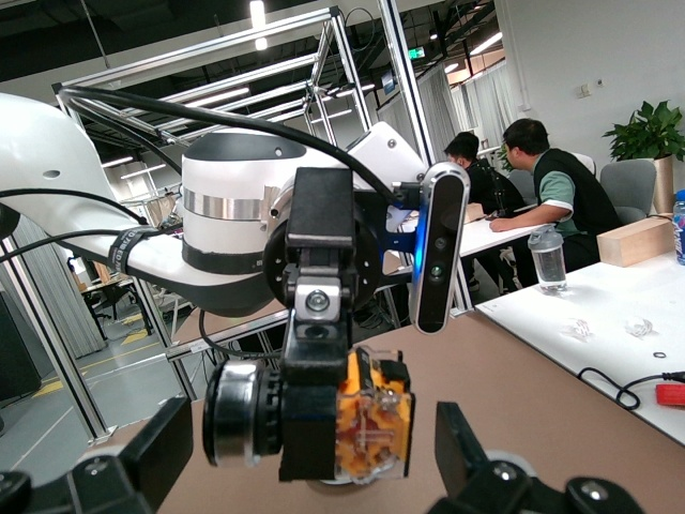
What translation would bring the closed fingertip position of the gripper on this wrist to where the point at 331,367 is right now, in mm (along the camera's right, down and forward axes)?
(5, -14, 11)

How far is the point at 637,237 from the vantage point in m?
1.25

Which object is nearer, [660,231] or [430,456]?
[430,456]

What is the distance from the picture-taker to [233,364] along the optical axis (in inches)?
7.79

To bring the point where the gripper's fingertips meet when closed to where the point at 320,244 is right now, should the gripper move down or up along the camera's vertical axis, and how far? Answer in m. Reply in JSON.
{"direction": "up", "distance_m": 0.067}

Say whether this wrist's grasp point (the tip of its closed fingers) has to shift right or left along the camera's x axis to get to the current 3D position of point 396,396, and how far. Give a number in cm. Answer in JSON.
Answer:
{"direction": "right", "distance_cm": 3.4}

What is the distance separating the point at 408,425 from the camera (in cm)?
18.8

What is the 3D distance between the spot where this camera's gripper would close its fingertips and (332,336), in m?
0.03

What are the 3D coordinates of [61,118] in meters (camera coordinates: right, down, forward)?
(-0.260, -0.129, 0.376)

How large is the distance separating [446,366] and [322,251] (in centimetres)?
90.1

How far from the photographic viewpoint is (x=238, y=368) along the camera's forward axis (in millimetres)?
195

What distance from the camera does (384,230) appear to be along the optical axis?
0.932 ft

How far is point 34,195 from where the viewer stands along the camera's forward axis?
0.35 meters

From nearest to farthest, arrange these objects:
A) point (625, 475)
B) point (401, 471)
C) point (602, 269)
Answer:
1. point (401, 471)
2. point (625, 475)
3. point (602, 269)

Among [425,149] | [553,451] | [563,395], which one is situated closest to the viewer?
[553,451]

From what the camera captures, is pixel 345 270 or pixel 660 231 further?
pixel 660 231

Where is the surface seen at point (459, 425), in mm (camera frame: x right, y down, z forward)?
(35, 52, 128)

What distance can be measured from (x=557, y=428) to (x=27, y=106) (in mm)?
858

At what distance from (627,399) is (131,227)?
83.7 cm

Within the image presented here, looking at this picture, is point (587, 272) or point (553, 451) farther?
point (587, 272)

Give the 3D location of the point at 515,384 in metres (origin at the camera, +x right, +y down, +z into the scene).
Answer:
(0.359, 0.266, 0.869)

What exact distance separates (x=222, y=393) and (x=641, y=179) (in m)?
2.49

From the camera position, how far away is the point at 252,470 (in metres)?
0.85

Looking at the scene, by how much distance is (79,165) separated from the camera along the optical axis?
37.6cm

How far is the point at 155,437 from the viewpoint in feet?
0.40

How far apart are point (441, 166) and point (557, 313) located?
1.01 meters

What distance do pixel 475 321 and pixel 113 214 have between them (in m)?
1.04
